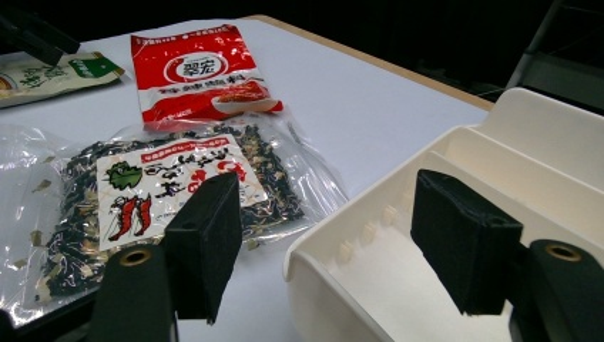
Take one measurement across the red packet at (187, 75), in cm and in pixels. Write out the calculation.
Real size ≈ 15.7 cm
Edge pixels: (138, 82), (256, 67)
Size in pixels = √((256 - 138)² + (82 - 67)²) = 119 px
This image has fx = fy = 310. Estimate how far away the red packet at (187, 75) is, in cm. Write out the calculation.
Depth = focal length · real size / size in pixels = 310 · 15.7 / 119 = 40.9 cm
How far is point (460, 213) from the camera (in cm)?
7.3
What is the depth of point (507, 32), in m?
1.744
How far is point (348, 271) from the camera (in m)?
0.210
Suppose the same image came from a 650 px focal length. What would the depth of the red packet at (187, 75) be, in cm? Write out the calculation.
Depth = focal length · real size / size in pixels = 650 · 15.7 / 119 = 85.8 cm
